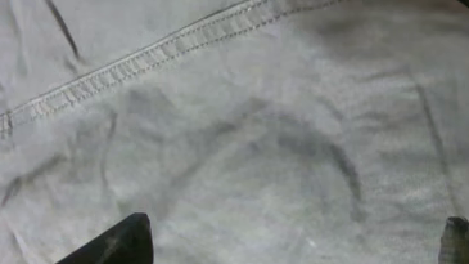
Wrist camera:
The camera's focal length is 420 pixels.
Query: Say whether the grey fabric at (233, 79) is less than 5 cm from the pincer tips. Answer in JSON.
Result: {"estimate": false}
